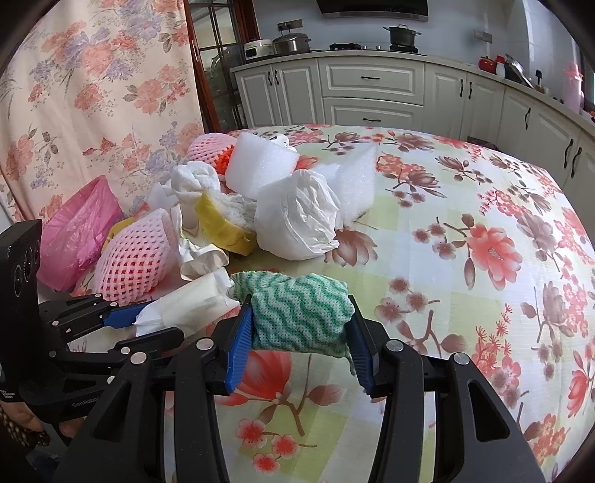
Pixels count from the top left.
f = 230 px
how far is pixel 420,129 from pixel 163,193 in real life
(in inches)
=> 64.3 in.
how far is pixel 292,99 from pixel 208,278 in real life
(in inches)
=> 70.9 in.
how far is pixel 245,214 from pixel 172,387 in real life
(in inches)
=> 6.0 in.
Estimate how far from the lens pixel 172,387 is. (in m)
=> 0.062 m.
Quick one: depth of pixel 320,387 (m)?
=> 0.131 m.
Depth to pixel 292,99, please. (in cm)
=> 153.8 cm.
